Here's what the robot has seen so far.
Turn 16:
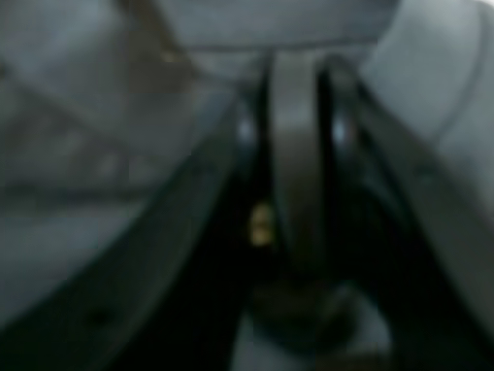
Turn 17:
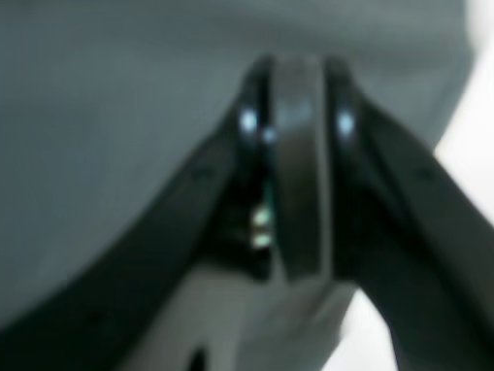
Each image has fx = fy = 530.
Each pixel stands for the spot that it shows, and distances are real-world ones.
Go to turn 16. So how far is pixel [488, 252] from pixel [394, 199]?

I get 1.7 cm.

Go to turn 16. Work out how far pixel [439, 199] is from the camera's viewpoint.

Somewhere near 7.5 cm.

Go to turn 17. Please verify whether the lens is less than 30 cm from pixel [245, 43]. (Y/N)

Y

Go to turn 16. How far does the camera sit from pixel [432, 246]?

6.7 cm, roughly.

